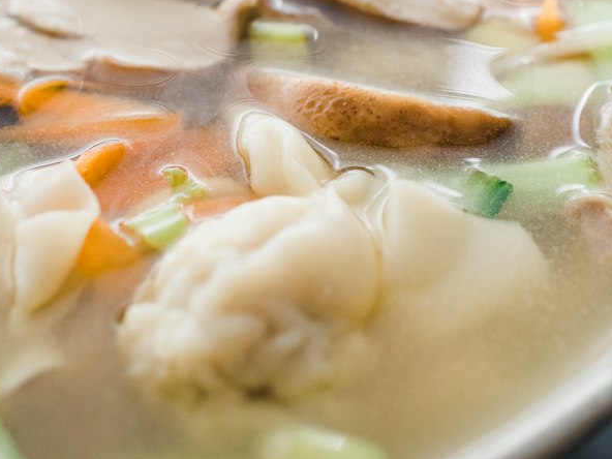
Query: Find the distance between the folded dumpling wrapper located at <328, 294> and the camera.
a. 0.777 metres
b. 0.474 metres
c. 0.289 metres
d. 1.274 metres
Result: c
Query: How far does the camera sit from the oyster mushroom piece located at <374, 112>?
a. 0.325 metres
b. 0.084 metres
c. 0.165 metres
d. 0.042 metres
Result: a
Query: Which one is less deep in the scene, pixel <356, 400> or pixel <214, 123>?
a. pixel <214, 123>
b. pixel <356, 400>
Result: b
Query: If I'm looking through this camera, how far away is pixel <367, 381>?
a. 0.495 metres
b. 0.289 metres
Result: b
